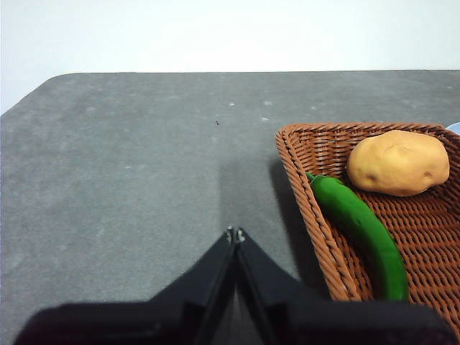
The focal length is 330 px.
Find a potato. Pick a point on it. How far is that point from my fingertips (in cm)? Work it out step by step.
Where the fingertips would meet: at (235, 238), depth ≈ 13.3 cm
Potato: at (399, 163), depth ≈ 29.8 cm
Ahead = object depth - fingertip depth = 29.8 - 13.3 = 16.5 cm
Right of the fingertips ≈ 14.9 cm
Down from the fingertips ≈ -3.5 cm
Straight-line distance = sqrt(ahead^2 + right^2 + down^2) = sqrt(16.5^2 + 14.9^2 + (-3.5)^2) = 22.5 cm
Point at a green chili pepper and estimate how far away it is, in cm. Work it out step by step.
Location: (342, 206)
Edge pixels: (350, 240), (380, 221)
Span in the image = sqrt((380 - 350)^2 + (240 - 221)^2) = 36 px
Actual span ≈ 2.8 cm
Depth = focal length * actual span / span in the image = 330 * 2.8 / 36 = 25.7 cm
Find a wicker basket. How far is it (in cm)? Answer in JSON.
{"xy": [422, 222], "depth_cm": 29.9}
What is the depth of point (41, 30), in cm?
66.2
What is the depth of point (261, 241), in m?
0.295
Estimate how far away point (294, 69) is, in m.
0.762
